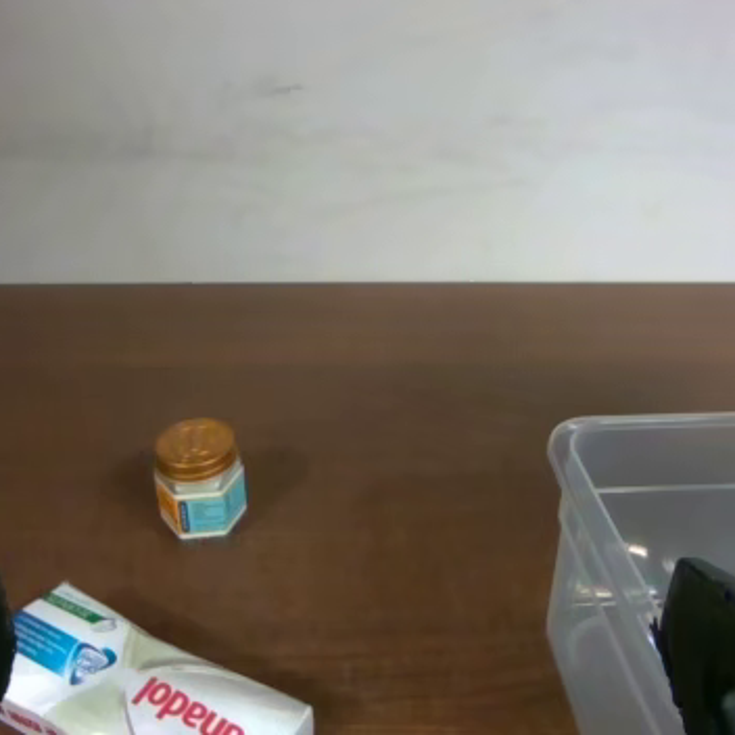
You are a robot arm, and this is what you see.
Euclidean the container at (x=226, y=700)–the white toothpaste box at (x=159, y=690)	2.4 cm.
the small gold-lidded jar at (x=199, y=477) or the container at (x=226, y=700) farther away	The small gold-lidded jar.
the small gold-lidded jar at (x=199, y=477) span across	4.3 cm.
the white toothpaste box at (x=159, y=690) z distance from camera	23.6 cm.
